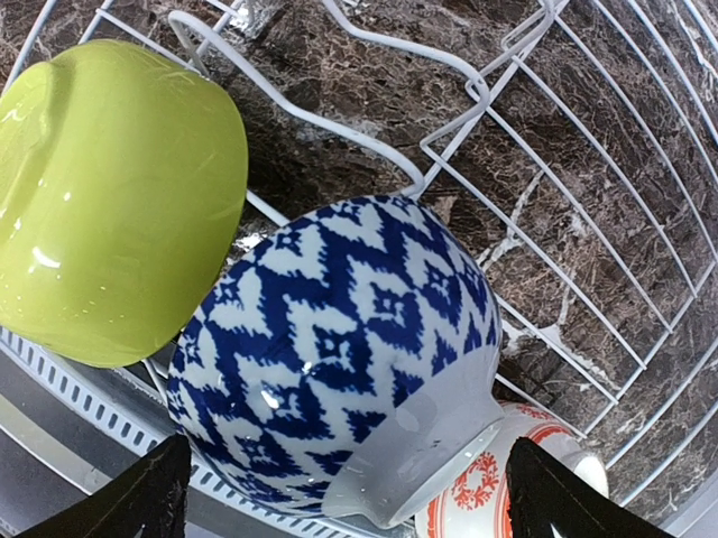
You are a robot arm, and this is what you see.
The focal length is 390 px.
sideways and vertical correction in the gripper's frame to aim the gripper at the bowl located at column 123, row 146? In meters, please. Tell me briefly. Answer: Move 0.050m left and 0.081m up.
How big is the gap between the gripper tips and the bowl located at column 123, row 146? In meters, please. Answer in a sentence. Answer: Measured at the fingertips, my distance to the bowl located at column 123, row 146 is 0.096m.
